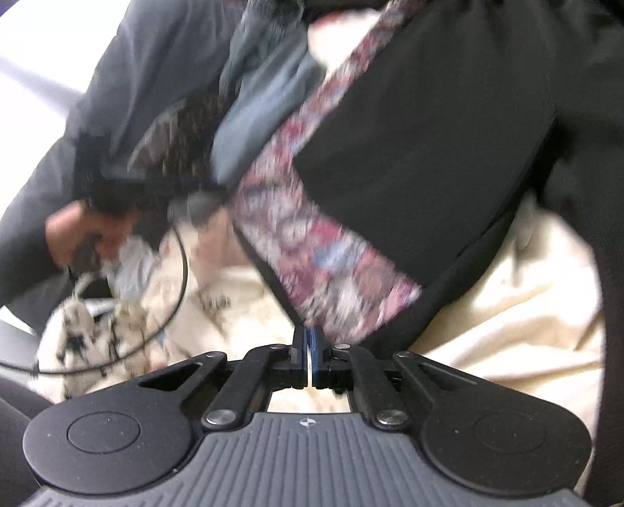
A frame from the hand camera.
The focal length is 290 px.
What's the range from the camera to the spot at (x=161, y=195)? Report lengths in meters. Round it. 0.28 meters
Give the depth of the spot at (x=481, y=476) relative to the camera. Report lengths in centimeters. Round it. 4 centimeters
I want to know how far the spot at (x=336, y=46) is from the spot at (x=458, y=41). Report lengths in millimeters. 257 millimeters
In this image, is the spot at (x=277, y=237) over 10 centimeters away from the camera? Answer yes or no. Yes
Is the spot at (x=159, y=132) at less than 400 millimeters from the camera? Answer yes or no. No
